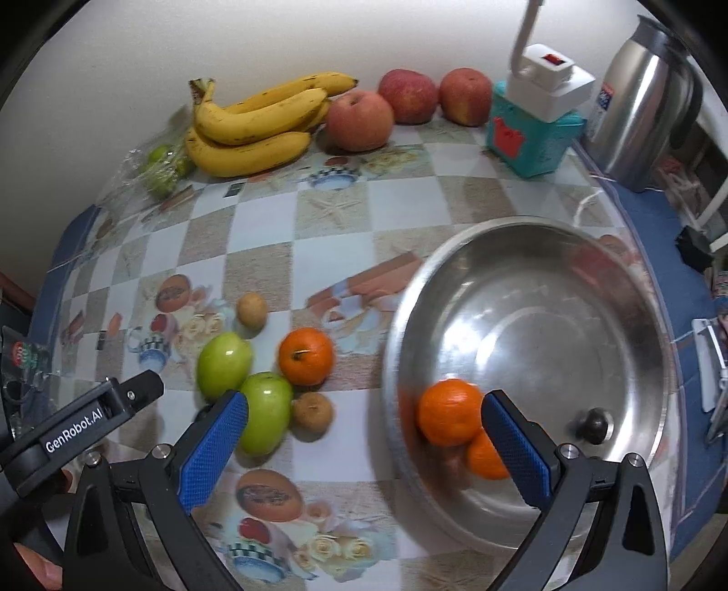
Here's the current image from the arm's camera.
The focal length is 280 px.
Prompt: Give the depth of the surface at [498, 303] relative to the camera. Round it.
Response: 19 centimetres.

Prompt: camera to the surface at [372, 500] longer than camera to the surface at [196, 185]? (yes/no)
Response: No.

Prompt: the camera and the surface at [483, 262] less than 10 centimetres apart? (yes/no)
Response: No.

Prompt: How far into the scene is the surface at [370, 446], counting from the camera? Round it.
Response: 16 centimetres.

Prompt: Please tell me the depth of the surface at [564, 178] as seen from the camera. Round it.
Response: 23 centimetres.

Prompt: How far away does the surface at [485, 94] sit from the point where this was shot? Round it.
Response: 23 centimetres.

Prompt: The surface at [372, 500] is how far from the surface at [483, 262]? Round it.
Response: 18 centimetres.

